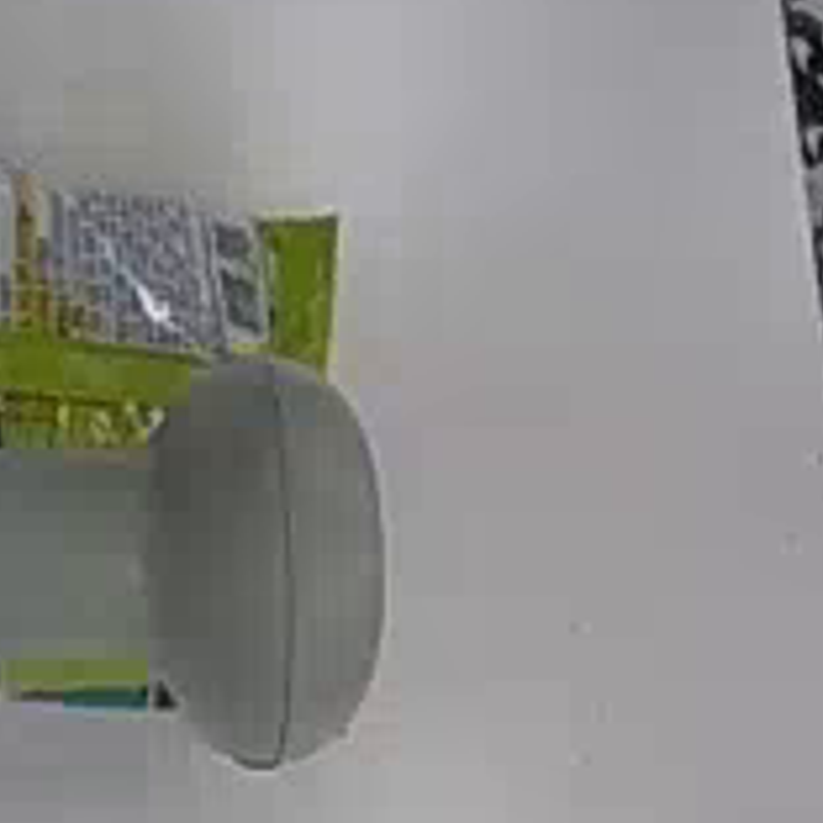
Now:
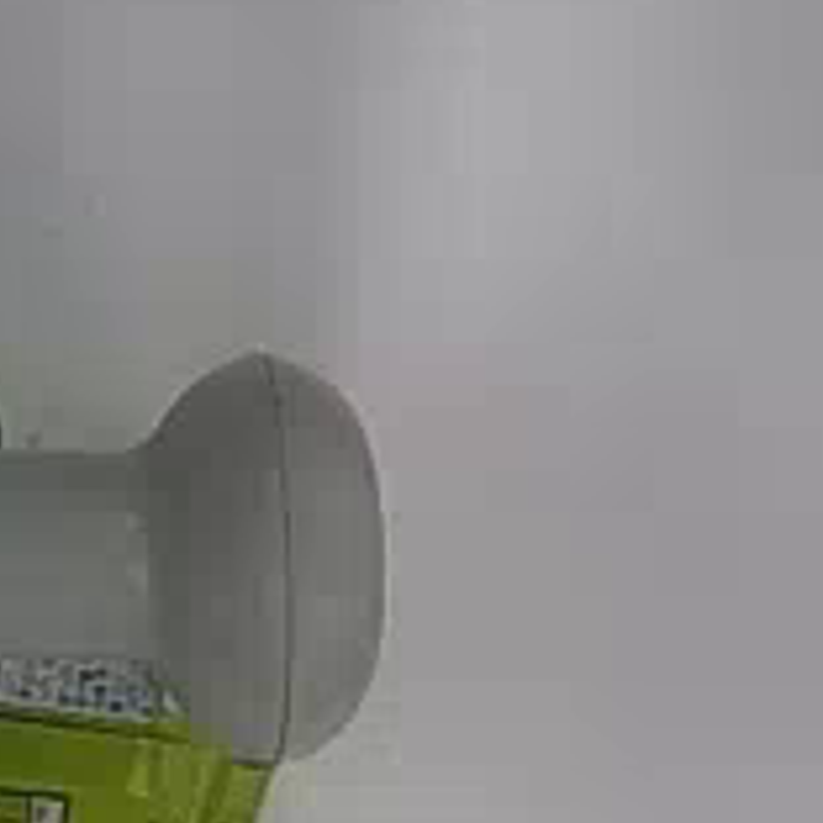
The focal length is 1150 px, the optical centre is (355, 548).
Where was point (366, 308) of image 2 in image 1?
[307, 76]
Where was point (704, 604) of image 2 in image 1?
[633, 311]
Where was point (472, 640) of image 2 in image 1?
[446, 347]
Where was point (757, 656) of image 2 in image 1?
[687, 355]
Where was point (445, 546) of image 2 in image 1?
[409, 269]
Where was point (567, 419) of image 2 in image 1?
[488, 161]
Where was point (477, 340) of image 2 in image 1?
[402, 98]
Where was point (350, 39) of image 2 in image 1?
out of view
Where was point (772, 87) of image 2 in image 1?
out of view
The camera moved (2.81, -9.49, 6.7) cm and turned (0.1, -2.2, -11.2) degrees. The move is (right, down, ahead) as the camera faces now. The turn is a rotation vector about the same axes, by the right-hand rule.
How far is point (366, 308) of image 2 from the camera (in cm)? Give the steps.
In image 1: (307, 76)
Lens distortion: small
Without the rotation = (307, 76) rotated by (-0.1, 2.2, 11.2) degrees = (443, 82)
Disparity in y = 82 - 308 = -226 px
Pixels from centre = 82 - 548 = -466 px
Depth = (focal length × move down - pixels from centre × move ahead) / disparity = (1150 × (-9.49) - (-466) × 6.7) / (-226) = (-10913.5 - (-3122.2)) / (-226) = -7791.3 / (-226) = 34.5 cm
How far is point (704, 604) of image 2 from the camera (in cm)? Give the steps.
In image 1: (633, 311)
Lens distortion: small
Without the rotation = (633, 311) rotated by (-0.1, 2.2, 11.2) degrees = (721, 374)
Disparity in y = 374 - 604 = -230 px
Pixels from centre = 374 - 548 = -174 px
Depth = (focal length × move down - pixels from centre × move ahead) / disparity = (1150 × (-9.49) - (-174) × 6.7) / (-230) = (-10913.5 - (-1165.8)) / (-230) = -9747.7 / (-230) = 42.4 cm
